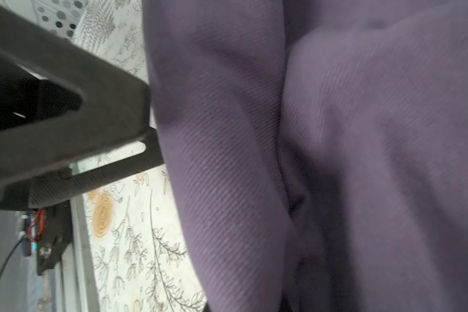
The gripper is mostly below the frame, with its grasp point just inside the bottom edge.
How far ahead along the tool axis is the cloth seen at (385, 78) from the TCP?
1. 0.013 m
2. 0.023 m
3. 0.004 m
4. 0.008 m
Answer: 2
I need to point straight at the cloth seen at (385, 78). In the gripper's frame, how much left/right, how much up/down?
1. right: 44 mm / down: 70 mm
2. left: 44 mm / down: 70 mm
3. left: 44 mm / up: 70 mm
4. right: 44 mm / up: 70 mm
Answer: 4
